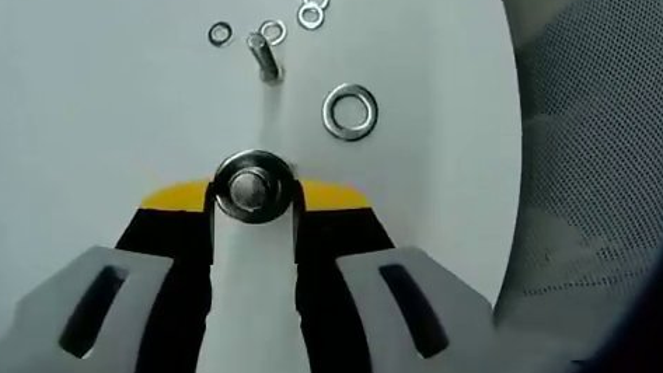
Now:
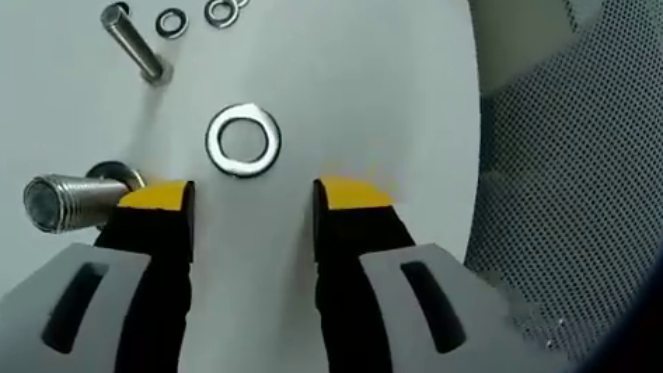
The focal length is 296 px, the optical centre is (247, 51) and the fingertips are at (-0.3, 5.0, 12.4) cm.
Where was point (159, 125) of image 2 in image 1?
[283, 113]
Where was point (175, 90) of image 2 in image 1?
[289, 84]
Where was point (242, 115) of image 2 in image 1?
[345, 92]
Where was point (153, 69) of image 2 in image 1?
[273, 72]
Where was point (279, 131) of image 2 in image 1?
[374, 100]
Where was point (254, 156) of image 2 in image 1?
[360, 122]
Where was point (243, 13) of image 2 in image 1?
[326, 13]
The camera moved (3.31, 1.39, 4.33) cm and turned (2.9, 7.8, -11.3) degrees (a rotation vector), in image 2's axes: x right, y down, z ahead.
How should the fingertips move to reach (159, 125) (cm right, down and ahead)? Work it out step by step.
Same point in image 1: (283, 113)
Lens distortion: too large to triangulate
Estimated depth: about 14.1 cm
Right of the camera: about -4.5 cm
Down from the camera: about 3.7 cm
From the fingertips = (right, down, depth) - fingertips = (-4.5, 3.7, 14.1) - (-0.3, 5.0, 12.4) = (-4.2, -1.3, 1.7) cm
If I closed now, would that point be between the fingertips? no
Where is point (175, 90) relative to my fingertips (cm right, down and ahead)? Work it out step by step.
Same point in image 1: (289, 84)
Lens distortion: small
Without the rotation = (289, 84) rotated by (-2.9, -7.8, 11.3) degrees = (240, 102)
Shift in x = 240 - 175 = 65 px
Pixels from centre = 240 - 247 = -7 px
Depth = (focal length * move right - pixels from centre * move ahead) / shift = (296 * 3.31 - (-7) * 4.33) / 65 = (979.76 - (-30.31)) / 65 = 1010.07 / 65 = 15.5 cm
Right of the camera = (x - centre x) * depth / focal length = (175 - 247) * 15.5 / 296 = -3.8 cm
Down from the camera = (y - centre y) * depth / focal length = (90 - 51) * 15.5 / 296 = 2.0 cm
From the fingertips = (right, down, depth) - fingertips = (-3.8, 2.0, 15.5) - (-0.3, 5.0, 12.4) = (-3.5, -3.0, 3.1) cm
If I closed now, would that point be between the fingertips? no
